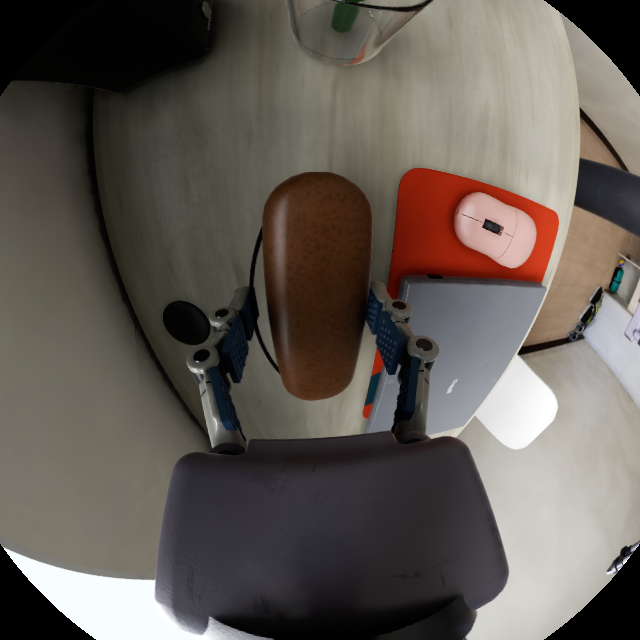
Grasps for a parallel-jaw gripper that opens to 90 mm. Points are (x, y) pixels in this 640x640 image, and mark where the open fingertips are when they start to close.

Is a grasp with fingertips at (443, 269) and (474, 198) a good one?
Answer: No

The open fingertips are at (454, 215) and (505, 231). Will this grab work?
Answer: No

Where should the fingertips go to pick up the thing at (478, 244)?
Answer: [[477, 262], [502, 191]]

